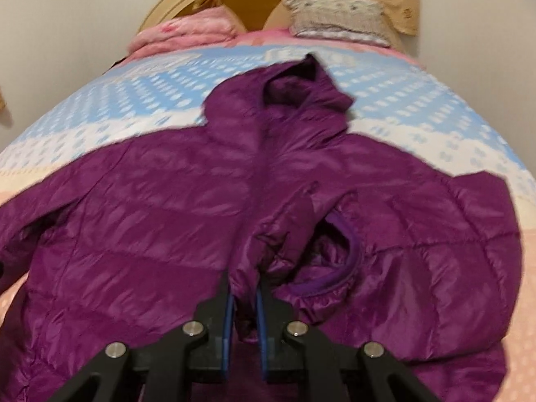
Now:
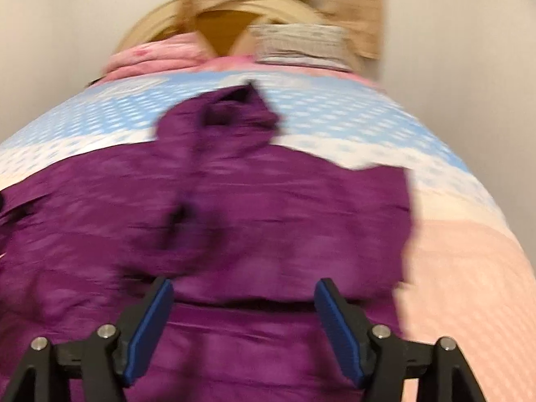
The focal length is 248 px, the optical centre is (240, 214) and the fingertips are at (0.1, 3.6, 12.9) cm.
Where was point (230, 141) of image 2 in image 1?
[301, 126]
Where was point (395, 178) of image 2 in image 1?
[499, 191]
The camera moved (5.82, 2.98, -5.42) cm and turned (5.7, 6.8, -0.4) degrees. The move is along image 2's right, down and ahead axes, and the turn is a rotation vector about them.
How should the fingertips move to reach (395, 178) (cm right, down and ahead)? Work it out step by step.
Match in image 1: (499, 191)
Lens distortion: too large to triangulate
Depth ≈ 25.9 cm
Right of the camera ≈ 18.9 cm
Down from the camera ≈ -4.4 cm
From the fingertips = (right, down, depth) - fingertips = (18.9, -4.4, 25.9) - (0.1, 3.6, 12.9) = (18.8, -8.0, 13.0) cm
If I closed now, would that point be between the fingertips? no
